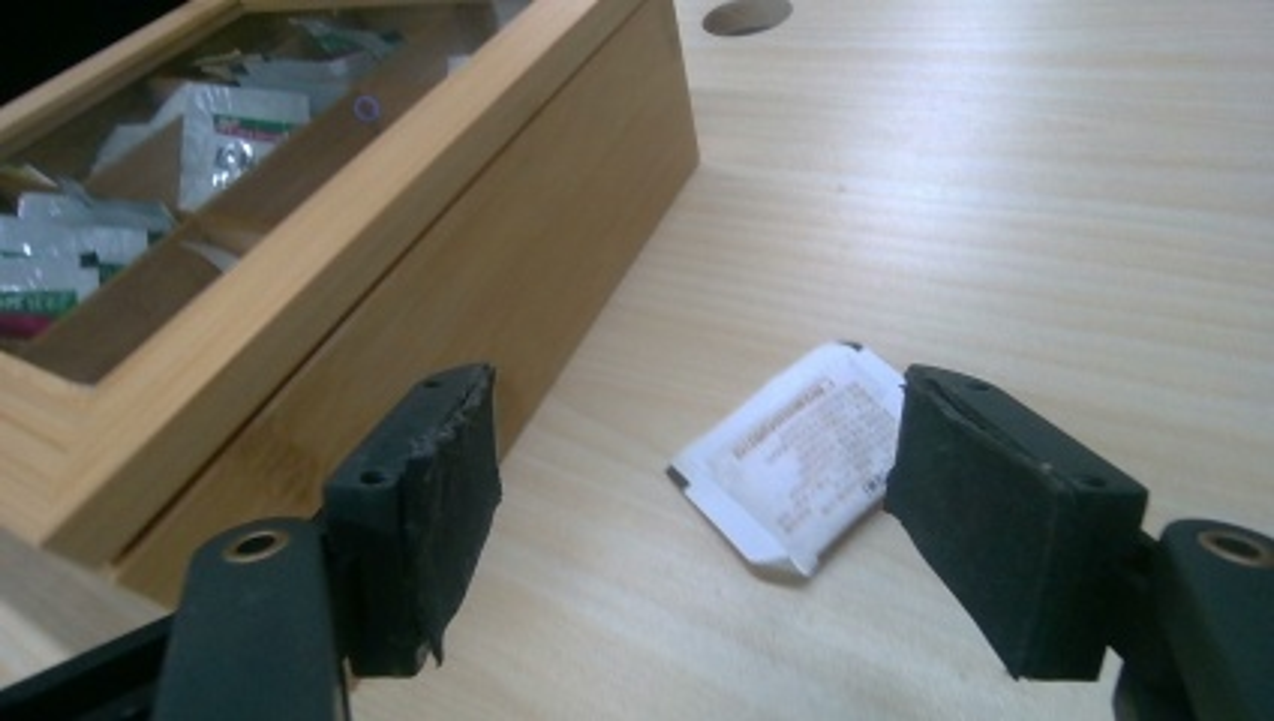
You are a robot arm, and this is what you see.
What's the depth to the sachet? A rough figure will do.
175 millimetres.
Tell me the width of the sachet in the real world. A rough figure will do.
45 millimetres.
